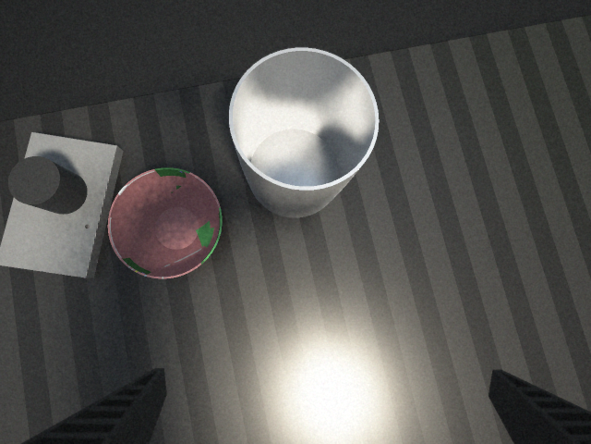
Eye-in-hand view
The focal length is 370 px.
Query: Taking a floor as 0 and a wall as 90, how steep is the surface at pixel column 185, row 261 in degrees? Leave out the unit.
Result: 49
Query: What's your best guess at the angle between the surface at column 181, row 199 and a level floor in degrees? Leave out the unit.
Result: 41
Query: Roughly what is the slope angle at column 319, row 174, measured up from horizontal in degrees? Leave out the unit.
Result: 0
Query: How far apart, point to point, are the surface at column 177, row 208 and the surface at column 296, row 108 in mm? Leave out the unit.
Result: 155
